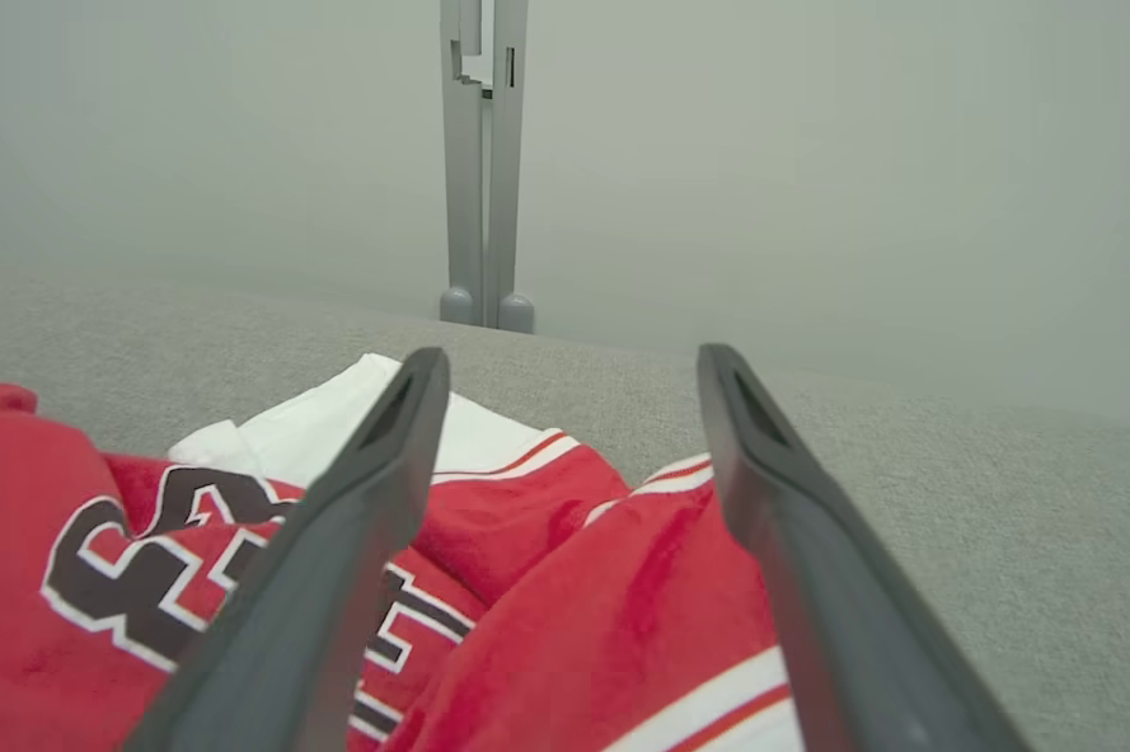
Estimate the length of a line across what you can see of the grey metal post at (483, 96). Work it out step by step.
Actual span: about 8.1 cm
Edge pixels: (442, 96), (523, 96)
Span in the image = 523 - 442 = 81 px
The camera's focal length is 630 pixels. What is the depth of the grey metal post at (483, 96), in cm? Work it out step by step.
Depth = focal length * actual span / span in the image = 630 * 8.1 / 81 = 63.0 cm
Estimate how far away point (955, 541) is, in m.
0.27
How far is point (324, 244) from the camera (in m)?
0.73
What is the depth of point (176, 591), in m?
0.18
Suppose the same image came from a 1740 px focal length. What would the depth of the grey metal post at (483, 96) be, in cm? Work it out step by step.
Depth = focal length * actual span / span in the image = 1740 * 8.1 / 81 = 174.0 cm
